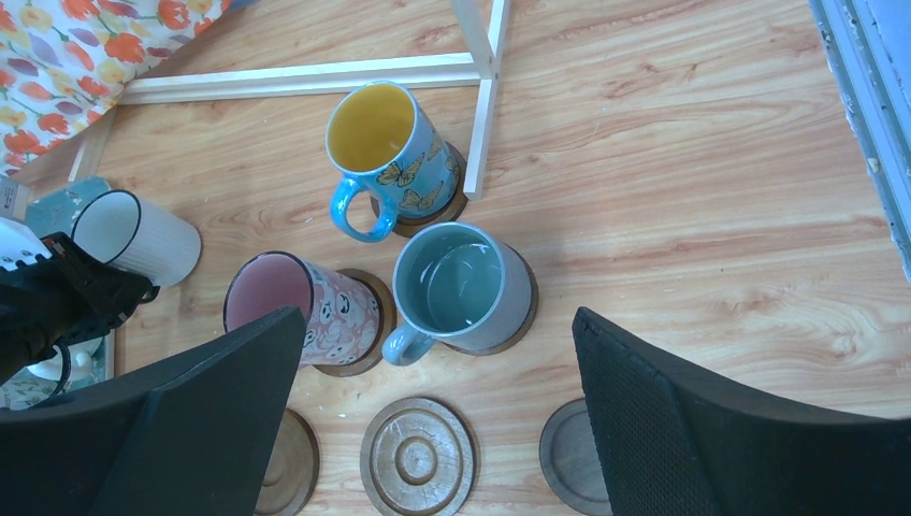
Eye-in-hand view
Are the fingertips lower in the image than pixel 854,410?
No.
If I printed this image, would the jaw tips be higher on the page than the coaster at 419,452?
Yes.
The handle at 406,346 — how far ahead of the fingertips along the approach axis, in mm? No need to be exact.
99 millimeters.
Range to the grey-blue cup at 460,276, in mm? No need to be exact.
436 millimeters.
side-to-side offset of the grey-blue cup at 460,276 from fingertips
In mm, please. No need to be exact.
14 millimeters right.
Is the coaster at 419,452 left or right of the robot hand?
Left.
